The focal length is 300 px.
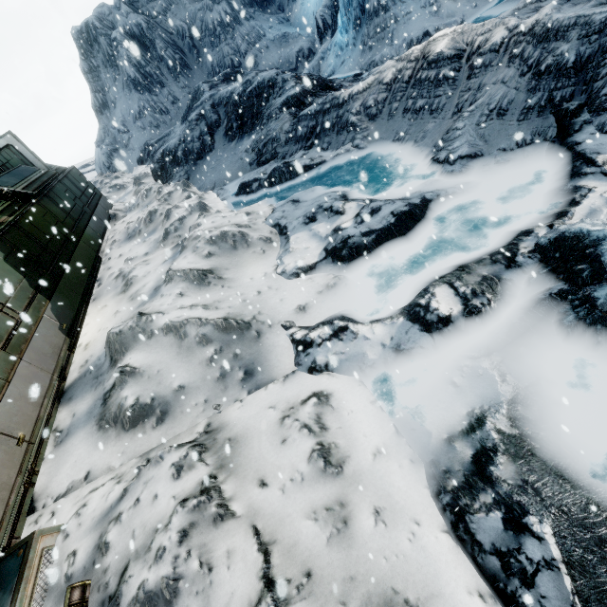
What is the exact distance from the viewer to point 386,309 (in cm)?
589

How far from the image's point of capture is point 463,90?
8633 mm

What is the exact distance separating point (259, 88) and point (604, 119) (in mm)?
14512

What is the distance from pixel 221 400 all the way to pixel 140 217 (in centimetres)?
1157

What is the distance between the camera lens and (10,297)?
290 inches

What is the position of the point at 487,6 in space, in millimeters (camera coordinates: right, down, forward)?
(9033, -14634, 14938)

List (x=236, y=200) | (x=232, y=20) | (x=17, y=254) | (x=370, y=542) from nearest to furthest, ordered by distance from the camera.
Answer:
(x=370, y=542)
(x=17, y=254)
(x=236, y=200)
(x=232, y=20)

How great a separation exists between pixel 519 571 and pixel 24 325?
9807 mm

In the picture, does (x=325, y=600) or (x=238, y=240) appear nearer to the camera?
(x=325, y=600)

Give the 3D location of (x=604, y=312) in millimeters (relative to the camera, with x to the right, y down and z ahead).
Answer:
(3821, 114, 3852)

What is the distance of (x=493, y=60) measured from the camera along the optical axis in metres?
8.21

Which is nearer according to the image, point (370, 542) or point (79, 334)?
point (370, 542)

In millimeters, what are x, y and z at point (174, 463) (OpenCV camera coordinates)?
(-1712, 2129, 4043)

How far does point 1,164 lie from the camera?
1365cm

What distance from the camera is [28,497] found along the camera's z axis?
513cm

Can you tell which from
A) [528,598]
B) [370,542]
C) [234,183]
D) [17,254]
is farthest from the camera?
[234,183]

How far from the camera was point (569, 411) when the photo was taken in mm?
3711

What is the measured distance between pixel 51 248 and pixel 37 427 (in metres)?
6.66

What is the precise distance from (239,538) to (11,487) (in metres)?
4.44

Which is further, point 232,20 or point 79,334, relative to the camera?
point 232,20

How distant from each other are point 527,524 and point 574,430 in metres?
1.57

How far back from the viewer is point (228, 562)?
317cm

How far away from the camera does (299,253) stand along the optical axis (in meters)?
7.90
